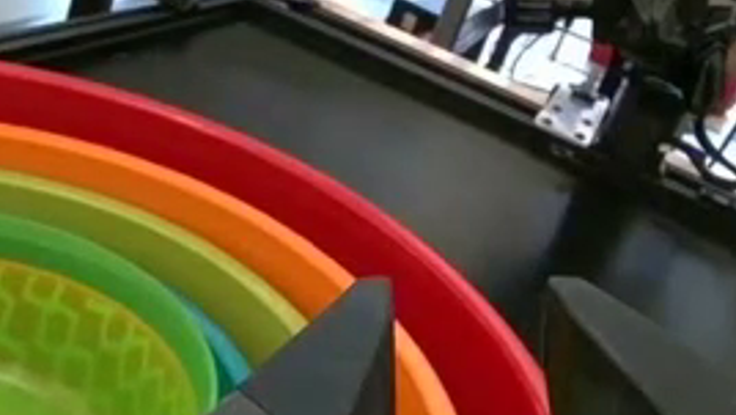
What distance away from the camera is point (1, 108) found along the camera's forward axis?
0.907 feet

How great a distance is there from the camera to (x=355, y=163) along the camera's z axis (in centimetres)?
61.5

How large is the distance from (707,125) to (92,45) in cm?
49.0

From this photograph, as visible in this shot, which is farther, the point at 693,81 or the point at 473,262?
the point at 693,81

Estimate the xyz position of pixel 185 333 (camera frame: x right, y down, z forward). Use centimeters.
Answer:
(-4.7, 3.2, 23.2)

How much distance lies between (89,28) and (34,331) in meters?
0.431

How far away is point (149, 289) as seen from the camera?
0.791 feet

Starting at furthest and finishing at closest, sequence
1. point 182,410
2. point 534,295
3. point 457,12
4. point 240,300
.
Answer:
point 457,12, point 534,295, point 240,300, point 182,410

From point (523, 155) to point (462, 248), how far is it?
22.3 centimetres

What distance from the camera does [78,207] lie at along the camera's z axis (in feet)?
0.862

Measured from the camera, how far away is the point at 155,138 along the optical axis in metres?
0.291

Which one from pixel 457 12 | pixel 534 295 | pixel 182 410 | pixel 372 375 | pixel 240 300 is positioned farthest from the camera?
pixel 457 12

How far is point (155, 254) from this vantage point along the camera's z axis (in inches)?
10.28

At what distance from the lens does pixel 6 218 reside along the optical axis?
249 mm

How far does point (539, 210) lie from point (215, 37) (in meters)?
0.315

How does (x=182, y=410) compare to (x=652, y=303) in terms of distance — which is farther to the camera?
(x=652, y=303)

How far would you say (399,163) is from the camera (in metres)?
0.643

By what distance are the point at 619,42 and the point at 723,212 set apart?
24.8 cm

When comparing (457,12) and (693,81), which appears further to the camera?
(457,12)

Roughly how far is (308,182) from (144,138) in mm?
55

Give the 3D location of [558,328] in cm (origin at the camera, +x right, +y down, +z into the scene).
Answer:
(2.1, 1.3, 9.7)

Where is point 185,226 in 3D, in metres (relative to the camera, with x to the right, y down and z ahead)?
(-0.055, 0.006, 0.271)

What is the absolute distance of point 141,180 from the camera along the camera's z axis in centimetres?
27.2
